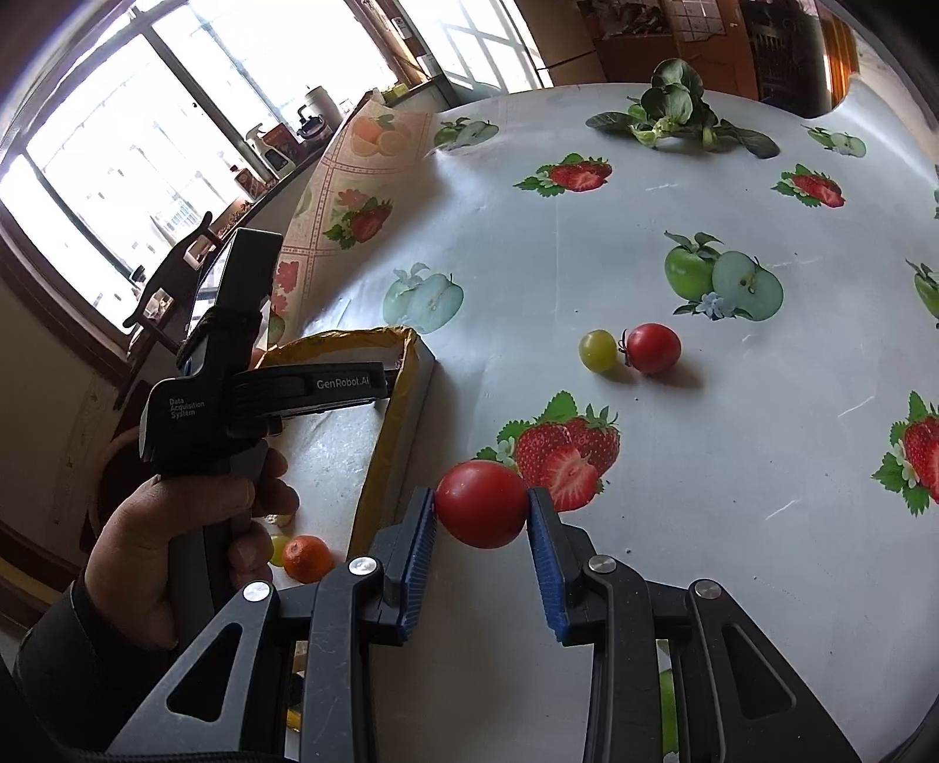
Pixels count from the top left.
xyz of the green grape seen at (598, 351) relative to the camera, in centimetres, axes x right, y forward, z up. (7.0, 20.5, 3.1)
